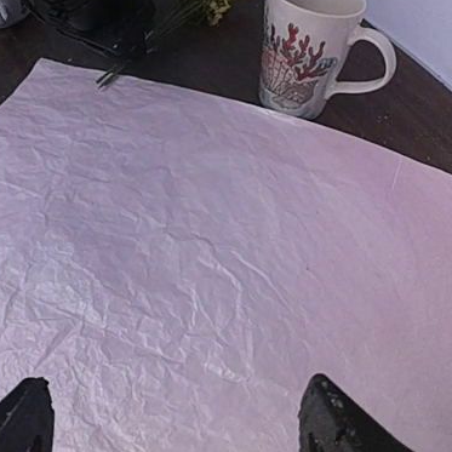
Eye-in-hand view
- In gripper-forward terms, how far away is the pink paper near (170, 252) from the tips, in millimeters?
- about 216 millimeters
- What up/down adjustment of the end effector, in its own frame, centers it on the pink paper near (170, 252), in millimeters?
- down by 99 millimeters
